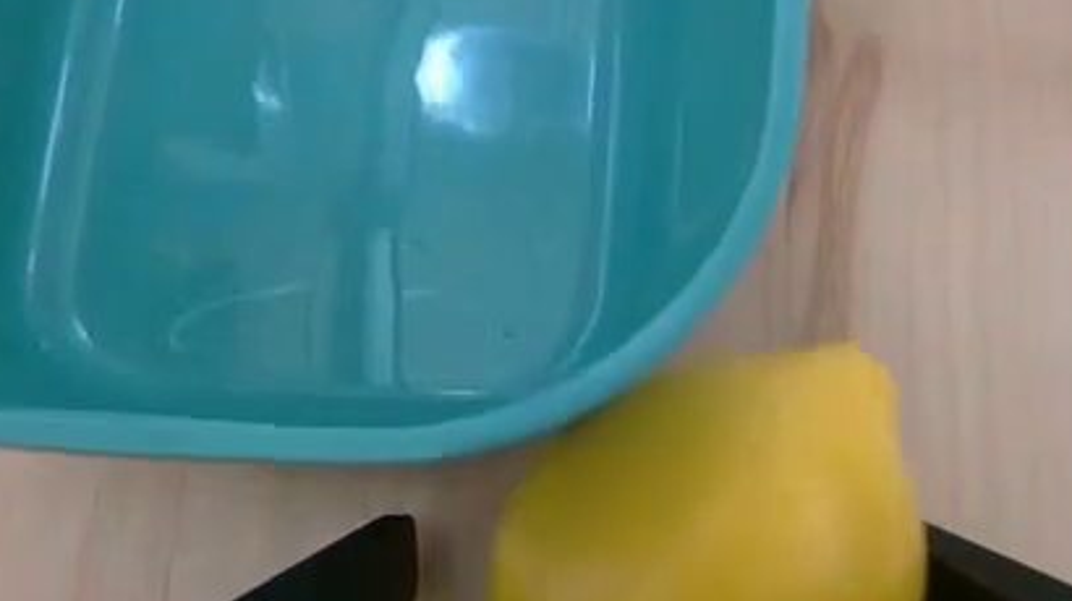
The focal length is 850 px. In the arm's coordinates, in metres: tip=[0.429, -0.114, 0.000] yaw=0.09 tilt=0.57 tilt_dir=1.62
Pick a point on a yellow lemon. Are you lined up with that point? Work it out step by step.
Yellow lemon: at (709, 563)
Going straight down, the gripper lands at: (652, 561)
Error right in the picture ≈ 0.002 m
Error up in the picture ≈ -0.002 m
Picture right, in the arm's axes = (cos(yaw), sin(yaw)) = (cos(0.09), sin(0.09)) = (0.996, 0.090)
Picture up, in the arm's axes = (-sin(yaw), cos(yaw)) = (-0.090, 0.996)
Move = error right × picture right + error up × picture up = 0.002 × (0.996, 0.090) + (-0.002) × (-0.090, 0.996) = (0.002, -0.002) m
Target = tip + move = (0.429, -0.114) + (0.002, -0.002) = (0.431, -0.116) m
Distance to move = √(0.002² + (-0.002)²) = 0.003 m
Lined up (within 0.02 m)? 0.003 < 0.02, so yes
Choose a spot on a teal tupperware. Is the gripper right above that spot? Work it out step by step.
Teal tupperware: at (268, 197)
Going straight down, the gripper lands at: (652, 561)
Error right in the picture ≈ -0.053 m
Error up in the picture ≈ 0.051 m
Picture right, in the arm's axes = (cos(yaw), sin(yaw)) = (cos(0.09), sin(0.09)) = (0.996, 0.090)
Picture up, in the arm's axes = (-sin(yaw), cos(yaw)) = (-0.090, 0.996)
Move = error right × picture right + error up × picture up = -0.053 × (0.996, 0.090) + 0.051 × (-0.090, 0.996) = (-0.057, 0.046) m
Target = tip + move = (0.429, -0.114) + (-0.057, 0.046) = (0.372, -0.068) m
Distance to move = √((-0.057)² + 0.046²) = 0.073 m
Lined up (within 0.02 m)? 0.073 ≥ 0.02, so no
